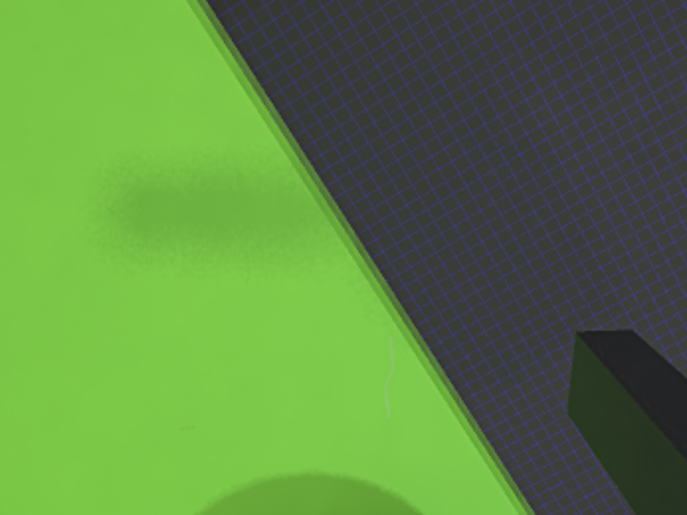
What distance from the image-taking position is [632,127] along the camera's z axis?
1.14m

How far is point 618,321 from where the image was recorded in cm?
127.1

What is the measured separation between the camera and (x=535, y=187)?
3.810 feet

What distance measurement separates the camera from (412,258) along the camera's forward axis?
46.68 inches

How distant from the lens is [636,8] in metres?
1.07

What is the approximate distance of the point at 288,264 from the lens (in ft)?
0.57

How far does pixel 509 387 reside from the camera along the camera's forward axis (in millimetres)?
1298

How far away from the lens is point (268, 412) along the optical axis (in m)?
0.19

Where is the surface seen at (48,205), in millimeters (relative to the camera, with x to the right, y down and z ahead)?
(-76, -13, 160)

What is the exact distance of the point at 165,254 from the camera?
0.553 ft
